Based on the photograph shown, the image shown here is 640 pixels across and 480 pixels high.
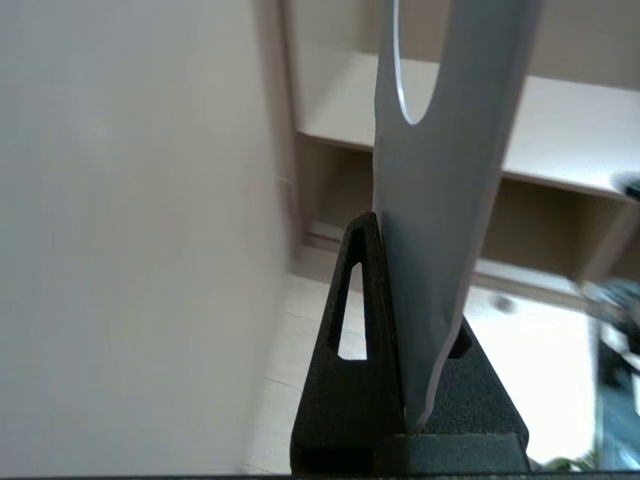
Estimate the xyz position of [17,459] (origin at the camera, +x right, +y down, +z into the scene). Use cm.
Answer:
(-22.0, 16.0, 32.2)

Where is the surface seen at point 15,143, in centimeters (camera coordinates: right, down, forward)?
(-21.2, -6.7, 31.0)

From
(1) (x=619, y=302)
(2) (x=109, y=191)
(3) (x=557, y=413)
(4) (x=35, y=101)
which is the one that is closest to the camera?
(4) (x=35, y=101)

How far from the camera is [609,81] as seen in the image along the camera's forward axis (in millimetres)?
1136

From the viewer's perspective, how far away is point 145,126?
47.2cm

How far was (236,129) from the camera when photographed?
29.58 inches

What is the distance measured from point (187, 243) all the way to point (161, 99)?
0.595 feet

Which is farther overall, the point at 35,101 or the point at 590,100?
the point at 590,100

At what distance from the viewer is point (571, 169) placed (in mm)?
932

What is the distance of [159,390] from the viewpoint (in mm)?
522

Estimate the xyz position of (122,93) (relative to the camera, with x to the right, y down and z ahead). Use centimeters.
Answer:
(-19.2, -14.2, 43.1)

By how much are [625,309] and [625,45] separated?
2.943ft

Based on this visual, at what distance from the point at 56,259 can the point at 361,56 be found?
3.885 feet

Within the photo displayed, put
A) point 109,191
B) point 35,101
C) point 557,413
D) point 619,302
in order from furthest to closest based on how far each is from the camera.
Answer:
point 557,413
point 619,302
point 109,191
point 35,101

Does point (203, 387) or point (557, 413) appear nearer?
point (203, 387)

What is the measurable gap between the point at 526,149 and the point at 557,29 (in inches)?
14.89

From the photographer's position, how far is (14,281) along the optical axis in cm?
31.4

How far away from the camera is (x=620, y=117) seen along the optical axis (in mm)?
1045

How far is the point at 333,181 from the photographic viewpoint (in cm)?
142.3

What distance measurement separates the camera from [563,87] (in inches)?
45.60

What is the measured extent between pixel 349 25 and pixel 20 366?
1.156 m

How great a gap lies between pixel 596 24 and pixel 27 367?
1.337 metres

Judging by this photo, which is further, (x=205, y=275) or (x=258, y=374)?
(x=258, y=374)
